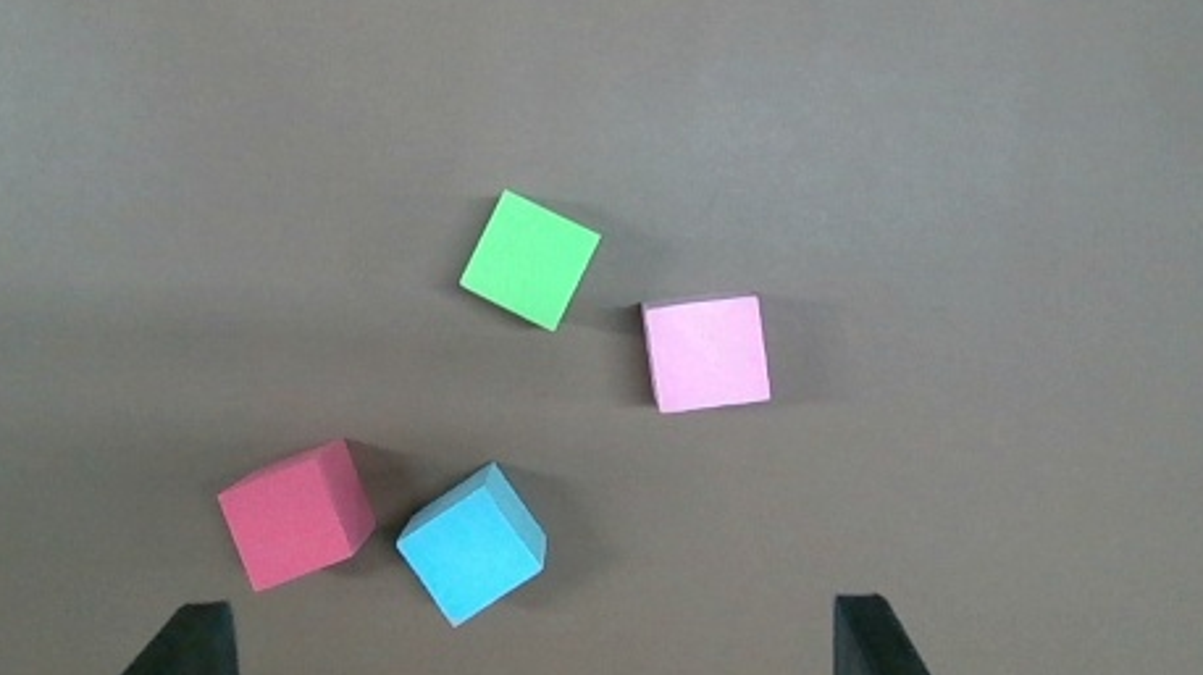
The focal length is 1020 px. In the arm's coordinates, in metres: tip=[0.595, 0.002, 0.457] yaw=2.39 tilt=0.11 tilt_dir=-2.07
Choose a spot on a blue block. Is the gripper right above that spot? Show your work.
Blue block: pixel (474, 542)
Spot straight below the gripper: (601, 335)
Gap right in the image: about -0.071 m
Gap up in the image: about -0.109 m
Image right, in the arm's axes = (cos(yaw), sin(yaw)) = (cos(2.39), sin(2.39)) = (-0.731, 0.683)
Image up, in the arm's axes = (-sin(yaw), cos(yaw)) = (-0.683, -0.731)
Move = gap right * image right + gap up * image up = -0.071 * (-0.731, 0.683) + (-0.109) * (-0.683, -0.731) = (0.126, 0.031) m
Goal = tip + move = (0.595, 0.002) + (0.126, 0.031) = (0.721, 0.033) m
Length of the move = sqrt(0.126^2 + 0.031^2) = 0.130 m
Lined up (within 0.02 m)? 0.130 >= 0.02, so no
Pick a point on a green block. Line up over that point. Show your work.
Green block: pixel (531, 253)
Spot straight below the gripper: (601, 335)
Gap right in the image: about -0.037 m
Gap up in the image: about 0.051 m
Image right, in the arm's axes = (cos(yaw), sin(yaw)) = (cos(2.39), sin(2.39)) = (-0.731, 0.683)
Image up, in the arm's axes = (-sin(yaw), cos(yaw)) = (-0.683, -0.731)
Move = gap right * image right + gap up * image up = -0.037 * (-0.731, 0.683) + 0.051 * (-0.683, -0.731) = (-0.008, -0.063) m
Goal = tip + move = (0.595, 0.002) + (-0.008, -0.063) = (0.587, -0.061) m
Length of the move = sqrt((-0.008)^2 + (-0.063)^2) = 0.064 m
Lined up to begin with (within 0.02 m)? 0.064 >= 0.02, so no
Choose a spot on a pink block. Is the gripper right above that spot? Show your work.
Pink block: pixel (298, 516)
Spot straight below the gripper: (601, 335)
Gap right in the image: about -0.169 m
Gap up in the image: about -0.094 m
Image right, in the arm's axes = (cos(yaw), sin(yaw)) = (cos(2.39), sin(2.39)) = (-0.731, 0.683)
Image up, in the arm's axes = (-sin(yaw), cos(yaw)) = (-0.683, -0.731)
Move = gap right * image right + gap up * image up = -0.169 * (-0.731, 0.683) + (-0.094) * (-0.683, -0.731) = (0.188, -0.047) m
Goal = tip + move = (0.595, 0.002) + (0.188, -0.047) = (0.783, -0.045) m
Length of the move = sqrt(0.188^2 + (-0.047)^2) = 0.194 m
Lined up (within 0.02 m)? 0.194 >= 0.02, so no
